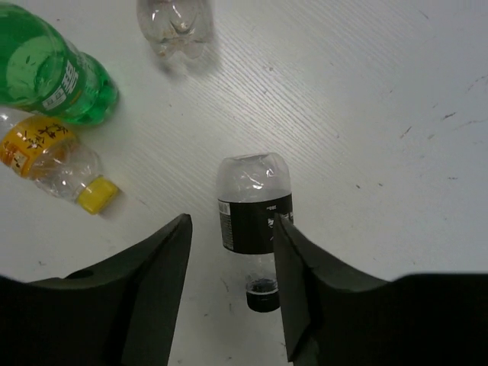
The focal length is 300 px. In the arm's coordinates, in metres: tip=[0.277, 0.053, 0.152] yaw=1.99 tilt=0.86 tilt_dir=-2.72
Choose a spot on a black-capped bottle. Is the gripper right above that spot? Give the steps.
Black-capped bottle: pixel (253, 202)
Where the gripper would land: (236, 205)
Gap right in the picture ≈ 0.013 m
Gap up in the picture ≈ 0.003 m
Picture right, in the arm's axes = (cos(yaw), sin(yaw)) = (cos(1.99), sin(1.99)) = (-0.407, 0.913)
Picture up, in the arm's axes = (-sin(yaw), cos(yaw)) = (-0.913, -0.407)
Move = gap right × picture right + gap up × picture up = 0.013 × (-0.407, 0.913) + 0.003 × (-0.913, -0.407) = (-0.008, 0.011) m
New position = tip + move = (0.277, 0.053) + (-0.008, 0.011) = (0.269, 0.064) m
Length of the move = √((-0.008)² + 0.011²) = 0.014 m
Lined up (within 0.02 m)? 0.014 < 0.02, so yes
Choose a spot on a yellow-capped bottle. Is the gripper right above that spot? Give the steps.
Yellow-capped bottle: pixel (53, 160)
Where the gripper would land: (236, 205)
Gap right in the picture ≈ -0.154 m
Gap up in the picture ≈ 0.035 m
Picture right, in the arm's axes = (cos(yaw), sin(yaw)) = (cos(1.99), sin(1.99)) = (-0.407, 0.913)
Picture up, in the arm's axes = (-sin(yaw), cos(yaw)) = (-0.913, -0.407)
Move = gap right × picture right + gap up × picture up = -0.154 × (-0.407, 0.913) + 0.035 × (-0.913, -0.407) = (0.031, -0.155) m
New position = tip + move = (0.277, 0.053) + (0.031, -0.155) = (0.308, -0.102) m
Length of the move = √(0.031² + (-0.155)²) = 0.158 m
Lined up (within 0.02 m)? 0.158 ≥ 0.02, so no
